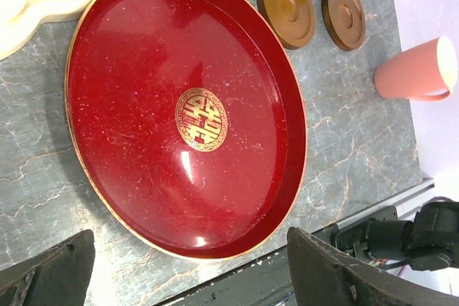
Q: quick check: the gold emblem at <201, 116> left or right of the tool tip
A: Right.
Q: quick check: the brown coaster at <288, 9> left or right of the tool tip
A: Right.
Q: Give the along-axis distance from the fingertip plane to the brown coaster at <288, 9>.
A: Roughly 41.2 cm ahead of the tips.
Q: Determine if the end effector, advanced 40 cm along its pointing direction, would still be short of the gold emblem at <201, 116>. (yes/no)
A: no
